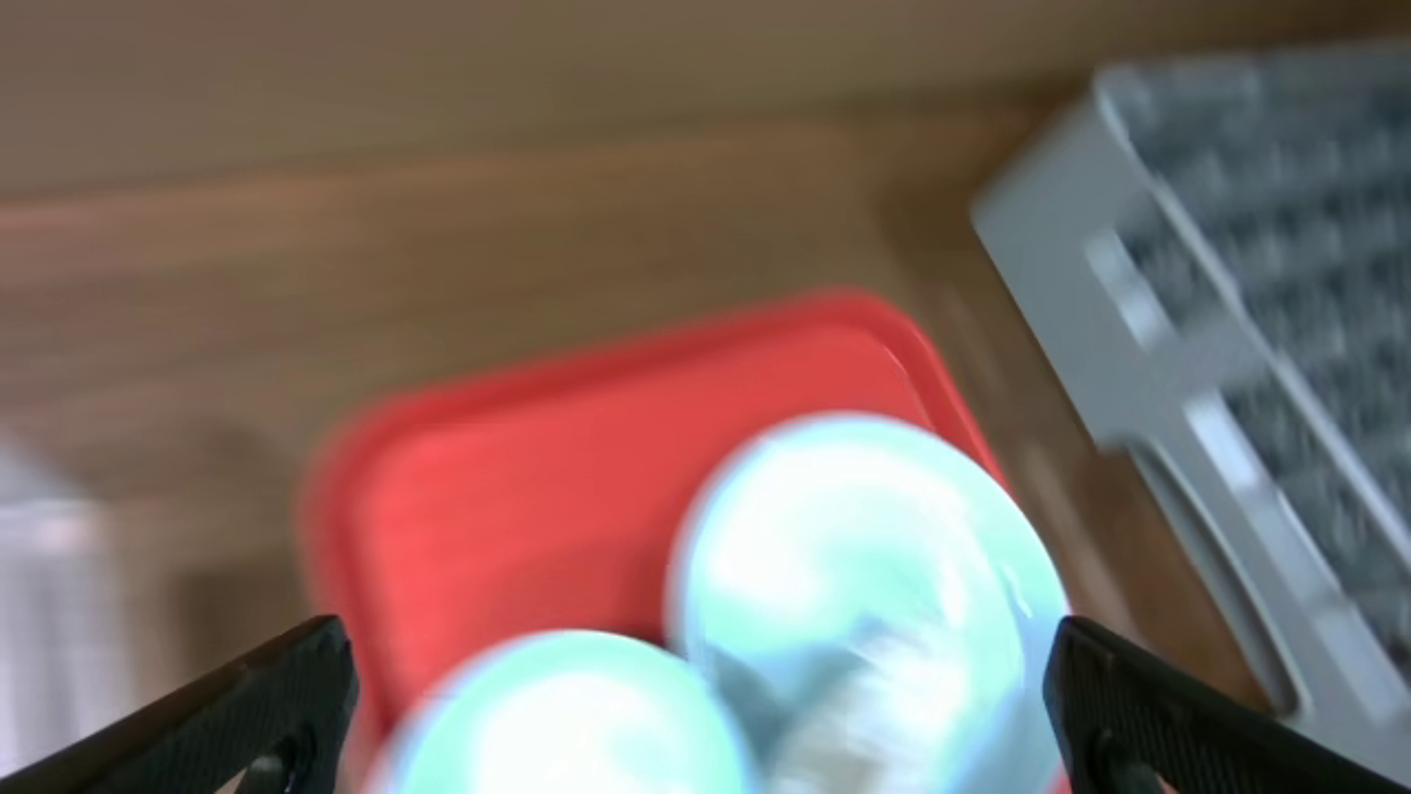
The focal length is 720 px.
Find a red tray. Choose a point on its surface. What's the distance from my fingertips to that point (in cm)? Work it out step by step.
Where the fingertips would meet: pixel (700, 652), depth ≈ 9.5 cm
Red tray: pixel (501, 492), depth ≈ 30.3 cm
Ahead = object depth - fingertip depth = 30.3 - 9.5 = 20.8 cm
Right of the fingertips ≈ -8.6 cm
Down from the fingertips ≈ 0.6 cm
Total distance = √(ahead² + right² + down²) = √(20.8² + (-8.6)² + 0.6²) = 22.5 cm
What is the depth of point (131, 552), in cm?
26.1
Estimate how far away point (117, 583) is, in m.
0.26
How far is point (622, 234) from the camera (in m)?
0.37
